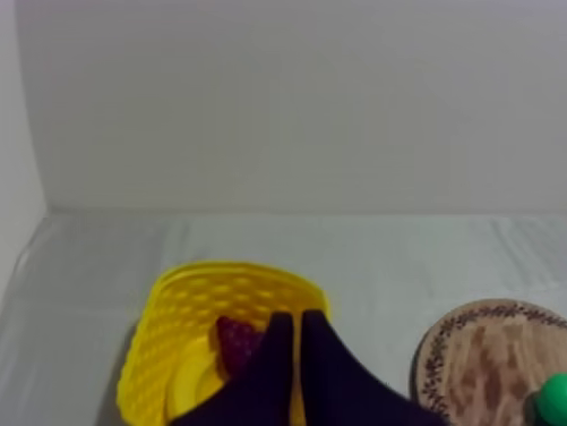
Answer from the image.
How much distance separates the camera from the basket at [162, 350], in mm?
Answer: 456 mm
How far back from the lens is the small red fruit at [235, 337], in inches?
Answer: 19.5 in
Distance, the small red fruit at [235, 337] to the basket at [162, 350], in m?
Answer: 0.089 m
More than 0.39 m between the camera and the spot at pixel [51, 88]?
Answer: yes
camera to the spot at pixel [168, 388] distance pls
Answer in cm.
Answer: 45.8 cm
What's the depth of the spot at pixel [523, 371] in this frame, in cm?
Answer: 52.8 cm
